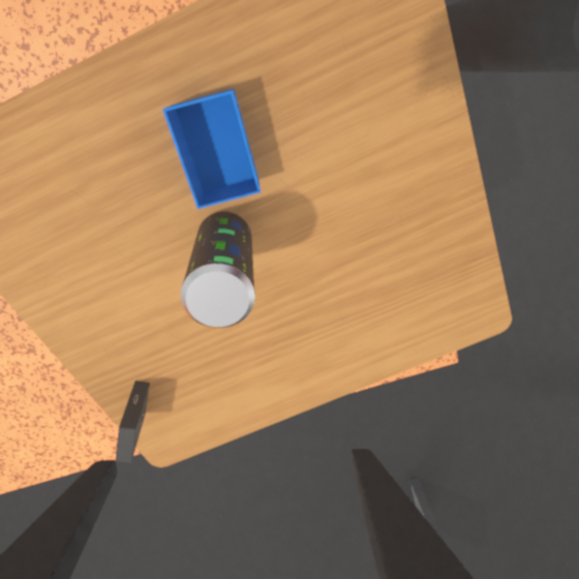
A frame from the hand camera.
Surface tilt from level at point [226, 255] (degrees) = 90
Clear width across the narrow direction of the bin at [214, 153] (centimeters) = 5.1
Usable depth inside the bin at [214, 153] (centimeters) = 4.7
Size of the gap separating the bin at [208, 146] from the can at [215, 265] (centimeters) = 1.9
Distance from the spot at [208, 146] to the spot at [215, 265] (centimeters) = 14.2
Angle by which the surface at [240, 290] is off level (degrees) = 1
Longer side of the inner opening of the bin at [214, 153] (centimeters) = 7.6
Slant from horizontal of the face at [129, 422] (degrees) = 90
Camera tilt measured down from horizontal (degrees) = 62
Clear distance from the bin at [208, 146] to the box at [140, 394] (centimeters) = 23.2
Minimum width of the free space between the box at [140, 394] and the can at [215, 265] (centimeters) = 17.4
